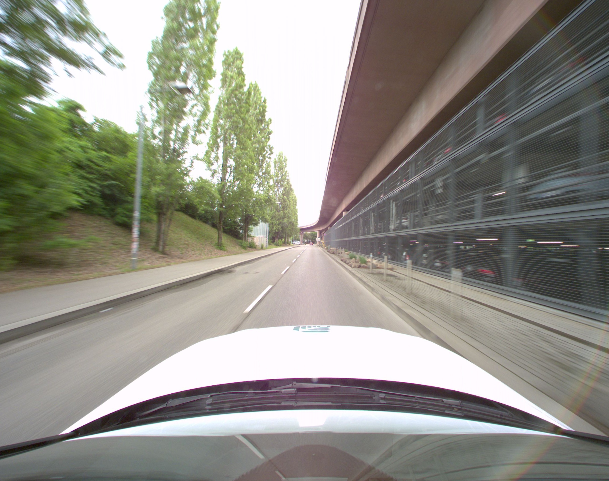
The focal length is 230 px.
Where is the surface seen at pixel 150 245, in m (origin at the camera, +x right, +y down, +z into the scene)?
(-10.96, 0.42, 15.74)

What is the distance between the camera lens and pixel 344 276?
1024 centimetres

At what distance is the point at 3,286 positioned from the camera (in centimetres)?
619

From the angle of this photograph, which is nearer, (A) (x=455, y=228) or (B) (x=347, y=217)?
(A) (x=455, y=228)

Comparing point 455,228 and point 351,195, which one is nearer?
point 455,228

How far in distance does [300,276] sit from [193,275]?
4.34 m

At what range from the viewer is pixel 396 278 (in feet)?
29.2

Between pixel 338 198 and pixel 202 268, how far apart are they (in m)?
37.2

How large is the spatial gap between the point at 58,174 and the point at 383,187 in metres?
16.9

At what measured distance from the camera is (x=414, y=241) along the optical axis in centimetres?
1131

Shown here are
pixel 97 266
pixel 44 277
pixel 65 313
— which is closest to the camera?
pixel 65 313

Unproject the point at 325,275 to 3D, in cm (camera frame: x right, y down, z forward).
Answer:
(79, 166, 1052)

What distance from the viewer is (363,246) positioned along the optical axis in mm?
22786

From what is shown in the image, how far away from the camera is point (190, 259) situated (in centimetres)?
1612

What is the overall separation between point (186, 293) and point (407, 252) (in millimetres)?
10416

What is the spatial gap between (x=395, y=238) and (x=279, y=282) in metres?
8.48

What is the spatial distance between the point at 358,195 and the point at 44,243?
27984 mm

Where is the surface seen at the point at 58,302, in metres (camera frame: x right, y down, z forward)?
(-5.46, 1.36, 4.96)

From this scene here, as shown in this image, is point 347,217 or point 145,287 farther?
point 347,217

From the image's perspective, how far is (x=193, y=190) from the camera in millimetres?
15833

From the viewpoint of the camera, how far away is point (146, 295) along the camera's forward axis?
21.0 feet

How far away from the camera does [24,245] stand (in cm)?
755

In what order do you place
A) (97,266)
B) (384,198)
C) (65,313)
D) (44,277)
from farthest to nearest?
(384,198) > (97,266) > (44,277) > (65,313)
